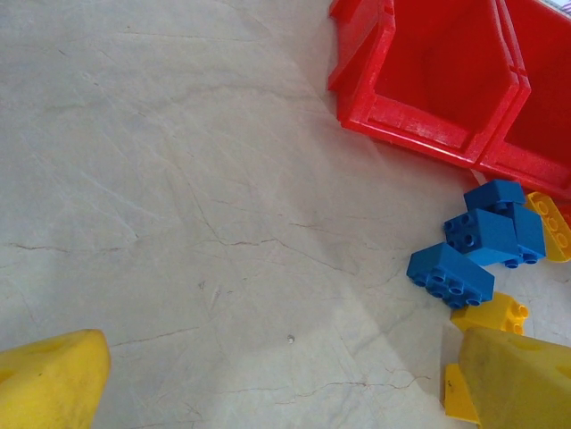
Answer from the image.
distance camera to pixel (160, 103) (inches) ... 8.9
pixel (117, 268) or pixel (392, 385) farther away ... pixel (392, 385)
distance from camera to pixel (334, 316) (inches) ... 8.6
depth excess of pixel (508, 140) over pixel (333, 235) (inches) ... 4.7
